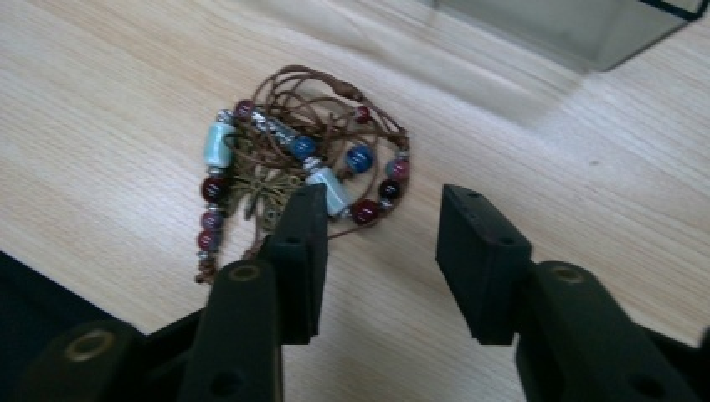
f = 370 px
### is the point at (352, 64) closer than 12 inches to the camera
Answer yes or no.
yes

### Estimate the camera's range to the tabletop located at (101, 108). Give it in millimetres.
142 millimetres

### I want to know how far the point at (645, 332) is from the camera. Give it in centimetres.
6.0 centimetres

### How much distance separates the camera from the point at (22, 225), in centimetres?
14.3 centimetres

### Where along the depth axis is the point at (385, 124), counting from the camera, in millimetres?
131 millimetres

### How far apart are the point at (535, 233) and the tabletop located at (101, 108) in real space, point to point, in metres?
0.170 metres

